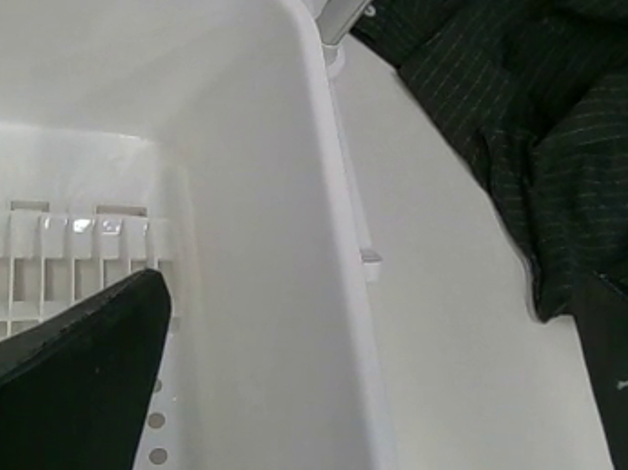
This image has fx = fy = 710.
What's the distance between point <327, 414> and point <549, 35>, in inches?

about 19.2 in

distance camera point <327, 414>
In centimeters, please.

about 30.5 cm

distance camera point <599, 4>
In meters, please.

about 0.613 m

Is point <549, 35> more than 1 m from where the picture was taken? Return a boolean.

false

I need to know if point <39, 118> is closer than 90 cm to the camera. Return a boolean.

true

